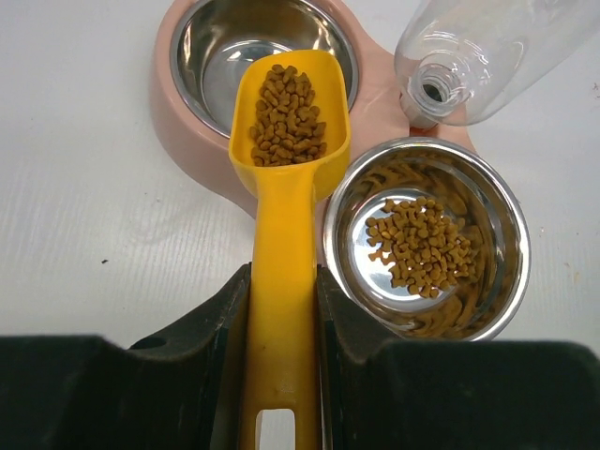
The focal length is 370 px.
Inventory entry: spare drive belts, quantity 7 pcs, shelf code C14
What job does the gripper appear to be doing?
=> Scooping dry pet food
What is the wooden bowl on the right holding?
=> The bowl on the right is shiny metal, not wood, and it holds small brown kibble.
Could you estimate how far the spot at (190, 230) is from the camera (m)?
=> 0.249 metres
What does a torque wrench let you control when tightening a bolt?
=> How much torque is applied
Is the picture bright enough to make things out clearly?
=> Yes, it's well lit
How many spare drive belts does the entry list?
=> 7 pcs
